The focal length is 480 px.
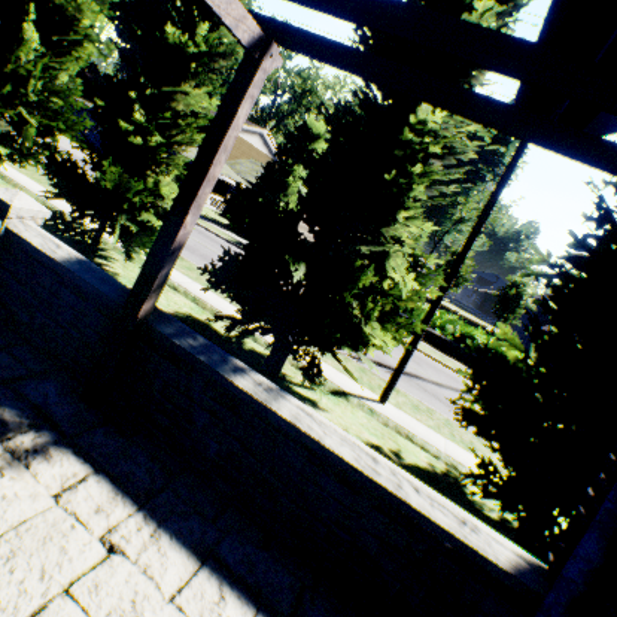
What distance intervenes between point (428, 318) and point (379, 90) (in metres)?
5.58

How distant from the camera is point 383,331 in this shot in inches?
378

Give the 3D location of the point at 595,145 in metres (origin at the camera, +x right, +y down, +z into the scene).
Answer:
(1.61, -0.94, 2.71)

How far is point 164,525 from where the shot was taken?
3053 millimetres

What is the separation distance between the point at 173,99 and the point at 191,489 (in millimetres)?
10182

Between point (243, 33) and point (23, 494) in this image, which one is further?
point (243, 33)

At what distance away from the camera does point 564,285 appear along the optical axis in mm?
8937

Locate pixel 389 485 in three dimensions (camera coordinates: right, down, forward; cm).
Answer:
(50, 108, 324)

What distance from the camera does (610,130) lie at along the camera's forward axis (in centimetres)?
298

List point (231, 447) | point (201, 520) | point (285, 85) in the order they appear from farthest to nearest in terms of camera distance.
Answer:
point (285, 85) > point (231, 447) > point (201, 520)

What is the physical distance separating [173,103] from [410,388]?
11.2 metres

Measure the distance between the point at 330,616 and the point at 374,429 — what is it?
7.93 meters

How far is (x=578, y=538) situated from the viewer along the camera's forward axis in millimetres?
2997

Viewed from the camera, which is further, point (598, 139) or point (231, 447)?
point (231, 447)

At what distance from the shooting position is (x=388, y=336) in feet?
29.0

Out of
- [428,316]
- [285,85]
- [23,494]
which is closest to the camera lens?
[23,494]

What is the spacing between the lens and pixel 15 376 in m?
3.53

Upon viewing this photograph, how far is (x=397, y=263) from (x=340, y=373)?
4.89 metres

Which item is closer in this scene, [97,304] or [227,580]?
[227,580]

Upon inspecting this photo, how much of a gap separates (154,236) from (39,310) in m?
7.38

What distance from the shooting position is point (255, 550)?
129 inches

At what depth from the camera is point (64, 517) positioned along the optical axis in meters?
2.70

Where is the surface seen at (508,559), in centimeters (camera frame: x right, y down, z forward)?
(116, 144, 312)
